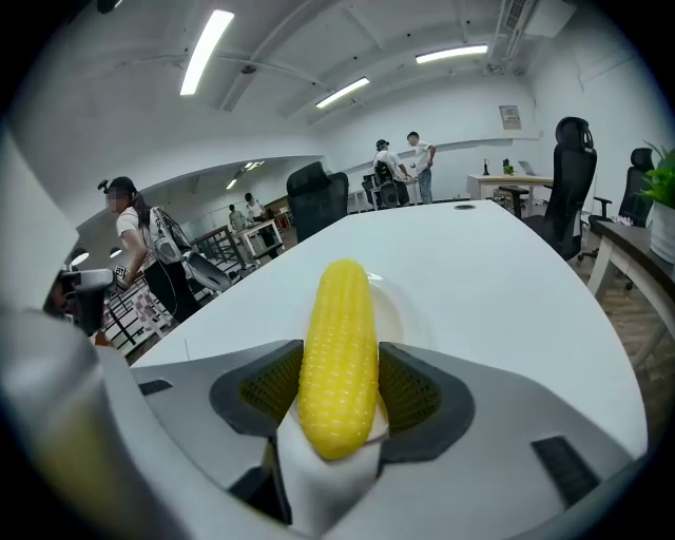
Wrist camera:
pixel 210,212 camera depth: 484cm
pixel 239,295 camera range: 31cm
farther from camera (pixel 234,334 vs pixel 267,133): pixel 267,133
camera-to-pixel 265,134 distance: 302cm
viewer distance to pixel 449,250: 24cm
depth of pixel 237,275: 256cm
